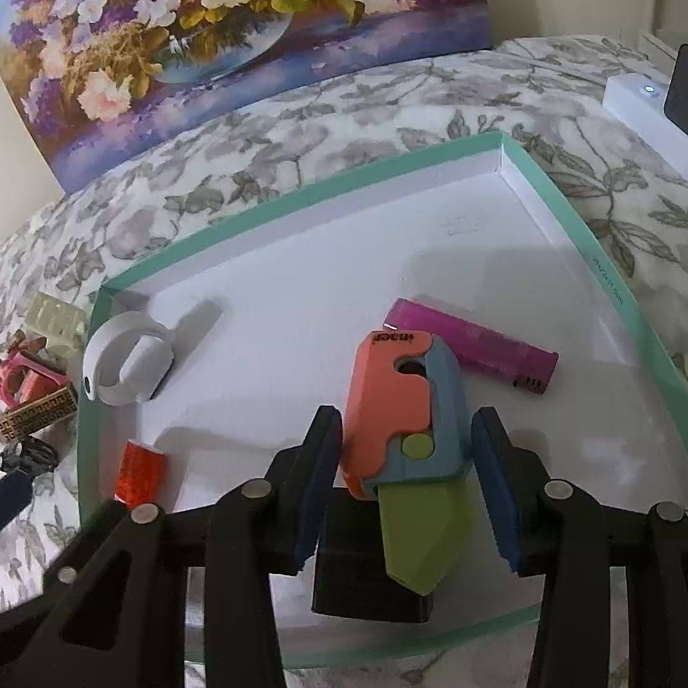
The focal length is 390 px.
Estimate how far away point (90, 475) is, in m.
0.15
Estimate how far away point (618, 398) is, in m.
0.15
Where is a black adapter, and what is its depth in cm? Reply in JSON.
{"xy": [370, 581], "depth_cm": 10.7}
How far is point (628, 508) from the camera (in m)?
0.13
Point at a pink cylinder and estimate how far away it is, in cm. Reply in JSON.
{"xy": [471, 348], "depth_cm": 16.5}
